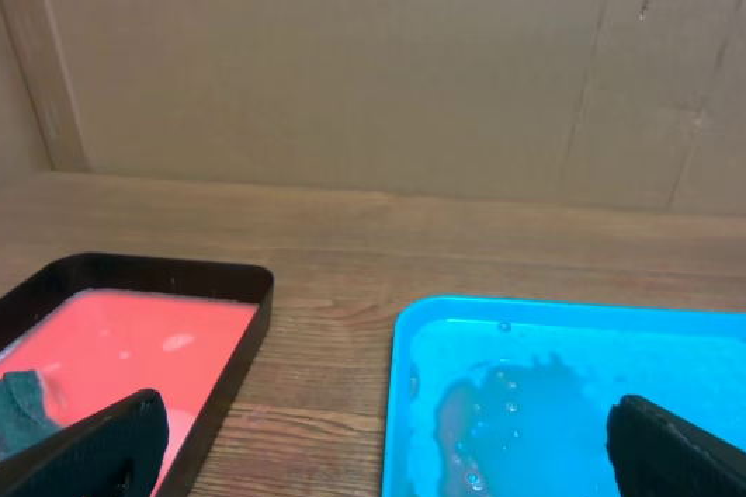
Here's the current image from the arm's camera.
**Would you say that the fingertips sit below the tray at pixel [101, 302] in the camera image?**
Yes.

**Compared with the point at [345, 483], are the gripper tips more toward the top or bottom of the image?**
Top.

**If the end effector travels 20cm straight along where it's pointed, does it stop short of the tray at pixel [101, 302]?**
Yes.

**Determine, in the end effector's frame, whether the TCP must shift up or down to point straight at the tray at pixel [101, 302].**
Down.

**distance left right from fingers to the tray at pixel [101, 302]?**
23.8cm left.

